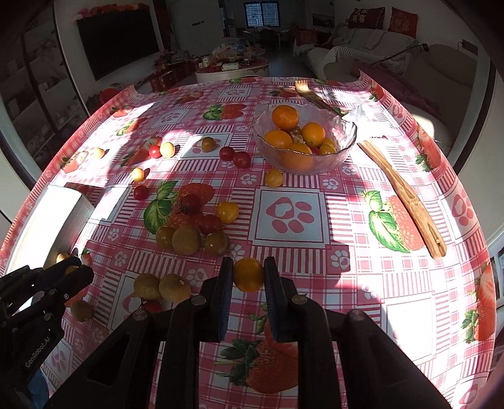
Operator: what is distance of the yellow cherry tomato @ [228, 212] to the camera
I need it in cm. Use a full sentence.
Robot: In camera coordinates, the yellow cherry tomato @ [228, 212] has a depth of 18.0 cm.
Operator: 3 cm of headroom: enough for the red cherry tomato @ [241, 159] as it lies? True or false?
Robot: true
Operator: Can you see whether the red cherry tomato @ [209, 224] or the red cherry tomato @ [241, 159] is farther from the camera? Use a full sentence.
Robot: From the camera's viewpoint, the farther of the red cherry tomato @ [209, 224] and the red cherry tomato @ [241, 159] is the red cherry tomato @ [241, 159].
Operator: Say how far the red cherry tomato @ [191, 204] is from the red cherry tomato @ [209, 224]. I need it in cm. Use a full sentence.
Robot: The distance separating the red cherry tomato @ [191, 204] and the red cherry tomato @ [209, 224] is roughly 3.5 cm.
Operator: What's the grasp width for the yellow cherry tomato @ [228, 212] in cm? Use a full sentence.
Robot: Width-wise, the yellow cherry tomato @ [228, 212] comes in at 2.0 cm.
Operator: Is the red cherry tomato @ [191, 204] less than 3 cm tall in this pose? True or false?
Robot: true
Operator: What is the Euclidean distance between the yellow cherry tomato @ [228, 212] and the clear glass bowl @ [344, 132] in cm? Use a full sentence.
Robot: The 3D distance between the yellow cherry tomato @ [228, 212] and the clear glass bowl @ [344, 132] comes to 18.3 cm.
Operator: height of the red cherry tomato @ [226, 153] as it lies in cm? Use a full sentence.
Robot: As it sits, the red cherry tomato @ [226, 153] is 1.6 cm tall.
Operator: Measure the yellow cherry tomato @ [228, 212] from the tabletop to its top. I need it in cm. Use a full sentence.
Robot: In this pose, the height of the yellow cherry tomato @ [228, 212] is 1.8 cm.
